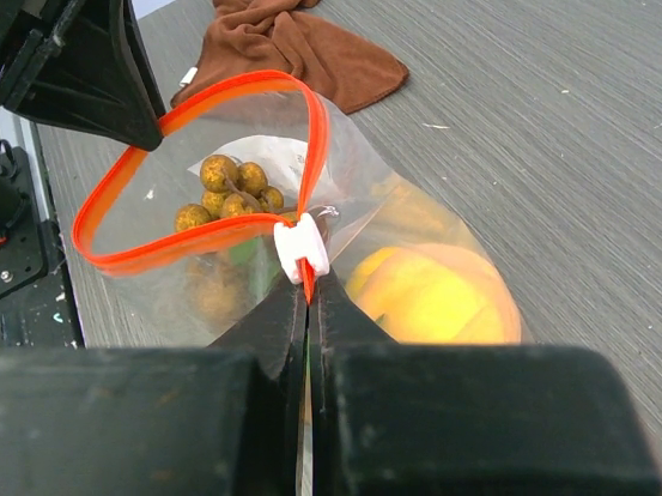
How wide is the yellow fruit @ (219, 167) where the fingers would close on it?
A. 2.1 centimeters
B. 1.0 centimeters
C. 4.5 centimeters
A.
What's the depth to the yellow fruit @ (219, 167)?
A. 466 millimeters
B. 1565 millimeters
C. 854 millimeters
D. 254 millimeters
D.
